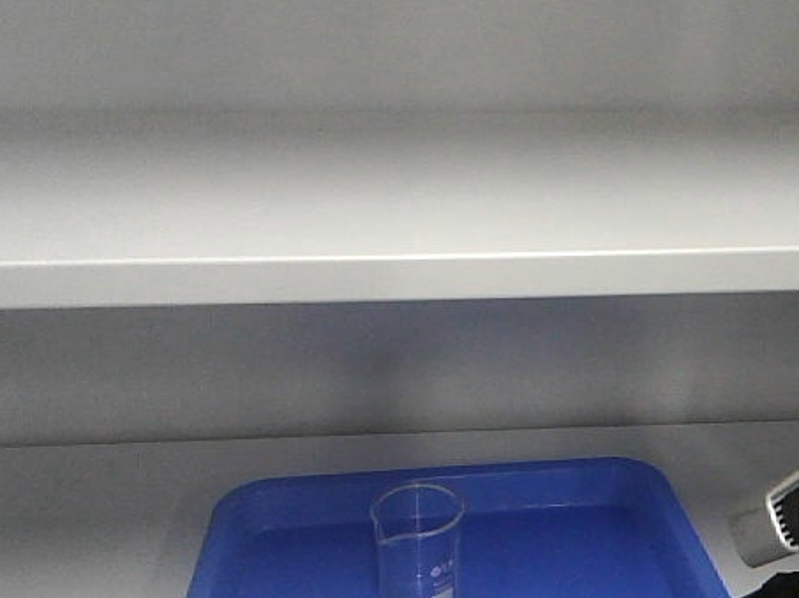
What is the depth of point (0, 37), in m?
0.624
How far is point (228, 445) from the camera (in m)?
0.756
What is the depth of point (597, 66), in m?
0.672
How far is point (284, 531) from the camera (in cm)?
63.7
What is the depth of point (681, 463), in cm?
73.0
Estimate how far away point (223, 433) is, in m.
0.775
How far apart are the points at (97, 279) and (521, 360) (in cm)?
46.6
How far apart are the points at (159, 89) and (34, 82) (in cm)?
8.8
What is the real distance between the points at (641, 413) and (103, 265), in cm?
54.3
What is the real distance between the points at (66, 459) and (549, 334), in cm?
42.7
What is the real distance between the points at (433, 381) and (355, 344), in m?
0.076
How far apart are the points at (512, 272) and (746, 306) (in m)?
0.461
